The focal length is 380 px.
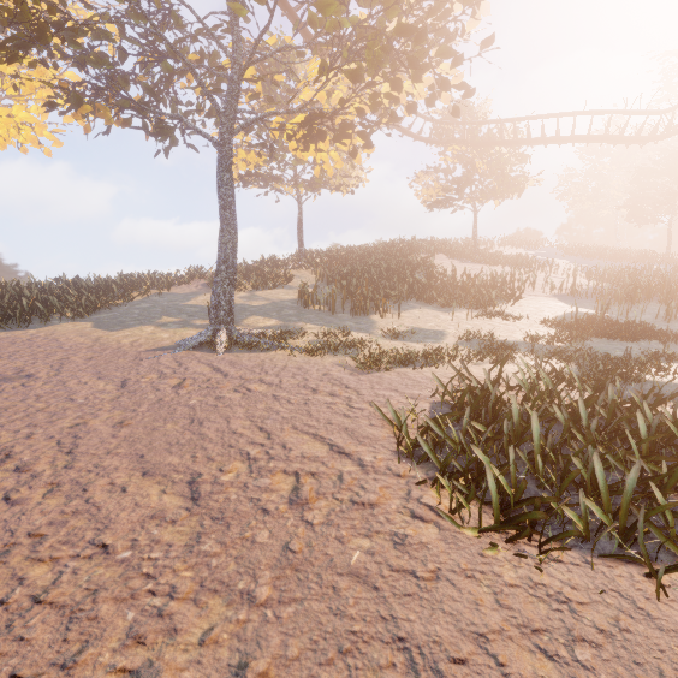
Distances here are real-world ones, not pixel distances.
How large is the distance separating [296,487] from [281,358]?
6.26m

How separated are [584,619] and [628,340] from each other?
13.0 metres

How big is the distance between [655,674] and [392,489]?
2645 millimetres

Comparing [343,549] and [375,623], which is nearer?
[375,623]

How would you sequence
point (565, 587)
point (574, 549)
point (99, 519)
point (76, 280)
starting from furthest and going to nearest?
point (76, 280)
point (99, 519)
point (574, 549)
point (565, 587)

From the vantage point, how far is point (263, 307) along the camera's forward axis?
60.4 feet

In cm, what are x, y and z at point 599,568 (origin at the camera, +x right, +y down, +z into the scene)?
(243, 214, 351)

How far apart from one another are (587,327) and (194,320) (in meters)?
15.4

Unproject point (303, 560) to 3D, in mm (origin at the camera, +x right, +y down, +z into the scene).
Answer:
(-323, 2043, 3527)

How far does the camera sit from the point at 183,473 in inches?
197

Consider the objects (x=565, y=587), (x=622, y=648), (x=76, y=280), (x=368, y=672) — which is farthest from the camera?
(x=76, y=280)

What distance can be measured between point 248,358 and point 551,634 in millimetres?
9004

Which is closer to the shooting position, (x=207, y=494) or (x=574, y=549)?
(x=574, y=549)

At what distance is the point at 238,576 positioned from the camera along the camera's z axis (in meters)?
3.34

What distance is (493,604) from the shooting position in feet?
10.2

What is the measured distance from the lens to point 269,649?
8.90ft

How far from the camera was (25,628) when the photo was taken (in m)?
2.83

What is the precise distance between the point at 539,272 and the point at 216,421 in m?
27.3

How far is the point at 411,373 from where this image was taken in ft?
31.7

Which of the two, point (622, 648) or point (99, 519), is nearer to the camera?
point (622, 648)

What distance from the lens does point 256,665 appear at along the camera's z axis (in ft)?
8.56

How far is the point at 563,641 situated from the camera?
2.81 m

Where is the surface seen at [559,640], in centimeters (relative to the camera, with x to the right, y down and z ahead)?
(165, 226, 282)
